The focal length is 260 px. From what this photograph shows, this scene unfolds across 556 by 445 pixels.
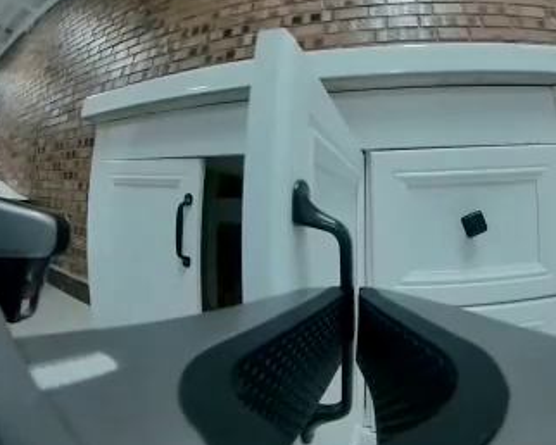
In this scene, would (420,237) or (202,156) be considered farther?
(202,156)

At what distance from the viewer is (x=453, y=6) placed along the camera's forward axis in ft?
1.95

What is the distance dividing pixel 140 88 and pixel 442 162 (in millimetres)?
550

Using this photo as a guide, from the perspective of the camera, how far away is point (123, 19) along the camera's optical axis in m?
1.36

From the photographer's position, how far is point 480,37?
1.879ft

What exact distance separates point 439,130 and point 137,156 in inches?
22.06

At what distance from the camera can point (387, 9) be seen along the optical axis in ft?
2.31

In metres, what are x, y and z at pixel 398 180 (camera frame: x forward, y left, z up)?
(0.316, -0.157, 0.053)

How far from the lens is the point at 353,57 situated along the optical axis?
0.960ft

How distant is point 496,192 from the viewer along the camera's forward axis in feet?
0.86

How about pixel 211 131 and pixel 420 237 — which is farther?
pixel 211 131

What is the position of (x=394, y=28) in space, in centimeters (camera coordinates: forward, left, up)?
(70.3, -39.1, 69.6)

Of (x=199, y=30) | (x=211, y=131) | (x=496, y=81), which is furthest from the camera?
(x=199, y=30)

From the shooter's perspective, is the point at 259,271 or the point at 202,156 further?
the point at 202,156

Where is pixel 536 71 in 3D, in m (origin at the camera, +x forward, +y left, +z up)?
(0.192, -0.328, 0.185)

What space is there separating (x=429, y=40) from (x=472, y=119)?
0.68 m

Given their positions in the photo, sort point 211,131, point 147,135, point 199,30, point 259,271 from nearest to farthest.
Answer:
point 259,271 < point 211,131 < point 147,135 < point 199,30

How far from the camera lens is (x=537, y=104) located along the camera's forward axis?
0.22 m

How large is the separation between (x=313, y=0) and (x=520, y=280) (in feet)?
3.81

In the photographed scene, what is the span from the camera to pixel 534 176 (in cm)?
23.6

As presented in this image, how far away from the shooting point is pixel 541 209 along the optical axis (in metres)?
0.24

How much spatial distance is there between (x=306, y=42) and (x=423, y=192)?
85.7cm

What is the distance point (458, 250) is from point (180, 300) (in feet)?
1.53
